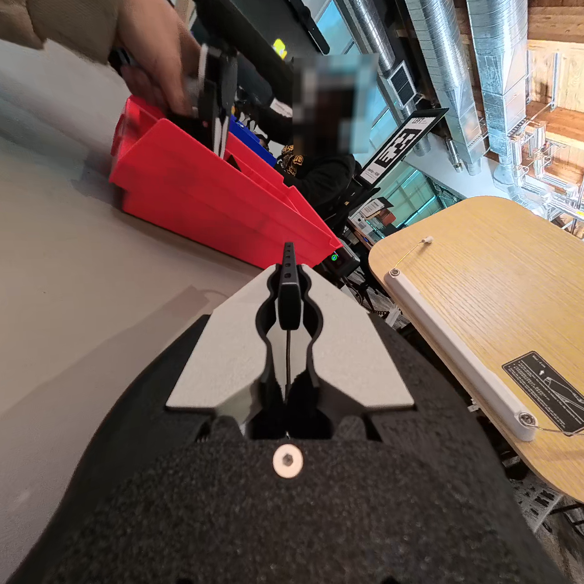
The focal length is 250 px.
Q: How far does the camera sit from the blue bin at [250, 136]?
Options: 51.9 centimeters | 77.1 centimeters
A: 77.1 centimeters
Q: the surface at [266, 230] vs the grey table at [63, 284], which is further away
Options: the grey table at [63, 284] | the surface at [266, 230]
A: the surface at [266, 230]
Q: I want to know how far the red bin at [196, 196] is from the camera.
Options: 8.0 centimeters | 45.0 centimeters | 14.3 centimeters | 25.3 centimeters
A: 25.3 centimeters
